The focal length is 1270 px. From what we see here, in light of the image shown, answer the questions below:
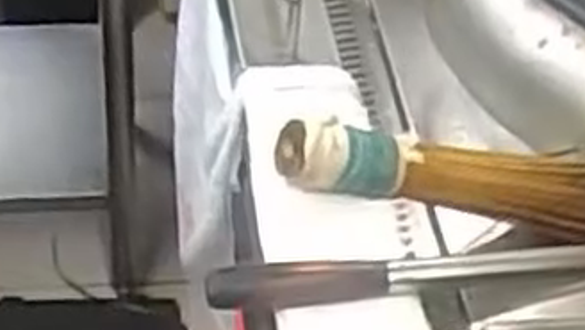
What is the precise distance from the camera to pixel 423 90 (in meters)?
1.160

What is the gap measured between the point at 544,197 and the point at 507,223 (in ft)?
0.125

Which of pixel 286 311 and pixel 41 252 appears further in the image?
pixel 41 252

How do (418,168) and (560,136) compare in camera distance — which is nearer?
(418,168)

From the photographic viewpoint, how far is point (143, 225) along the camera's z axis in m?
1.821

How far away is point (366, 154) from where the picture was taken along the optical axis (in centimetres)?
89.8

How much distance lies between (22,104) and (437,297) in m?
1.135

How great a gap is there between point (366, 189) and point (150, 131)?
1.350 metres

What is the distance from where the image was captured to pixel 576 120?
3.490 ft

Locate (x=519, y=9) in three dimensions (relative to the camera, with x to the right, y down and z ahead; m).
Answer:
(0.205, -0.140, 1.159)

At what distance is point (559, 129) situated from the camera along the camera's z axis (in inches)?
42.42

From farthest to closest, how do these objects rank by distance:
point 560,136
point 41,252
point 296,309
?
point 41,252 → point 560,136 → point 296,309

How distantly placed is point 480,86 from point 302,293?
1.261ft

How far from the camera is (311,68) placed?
3.296 ft

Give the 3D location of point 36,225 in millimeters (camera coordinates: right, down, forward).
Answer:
(-384, 91, 1882)

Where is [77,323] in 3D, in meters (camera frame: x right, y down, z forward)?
(-0.316, 0.234, 1.852)

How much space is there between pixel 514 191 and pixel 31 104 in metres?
1.088

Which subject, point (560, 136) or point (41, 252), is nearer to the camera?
point (560, 136)

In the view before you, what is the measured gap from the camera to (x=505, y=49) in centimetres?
112.6

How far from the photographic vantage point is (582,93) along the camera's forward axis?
1.052 metres

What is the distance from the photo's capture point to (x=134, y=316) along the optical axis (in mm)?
1862

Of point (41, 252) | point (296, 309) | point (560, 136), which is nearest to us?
point (296, 309)

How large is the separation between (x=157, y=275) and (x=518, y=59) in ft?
2.902
